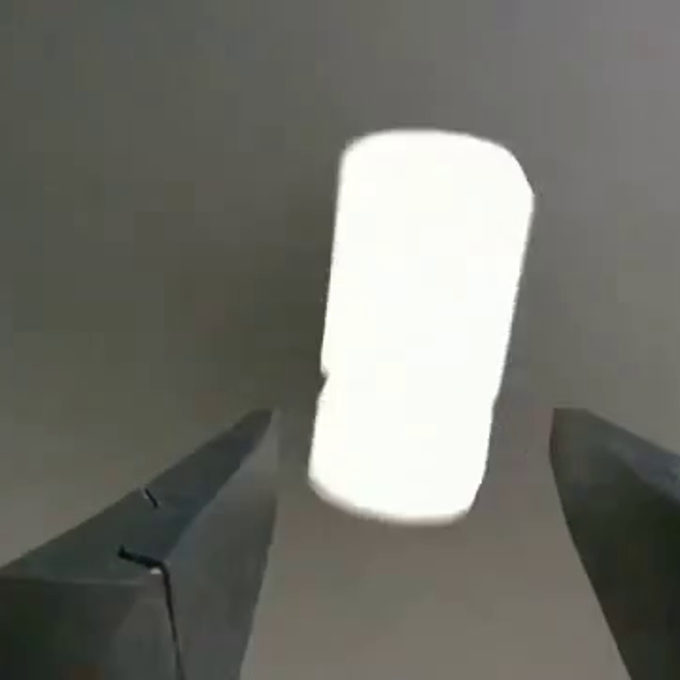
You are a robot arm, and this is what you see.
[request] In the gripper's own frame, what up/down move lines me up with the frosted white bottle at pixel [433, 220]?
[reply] 3.7cm up
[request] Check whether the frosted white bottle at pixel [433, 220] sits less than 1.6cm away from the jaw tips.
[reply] no
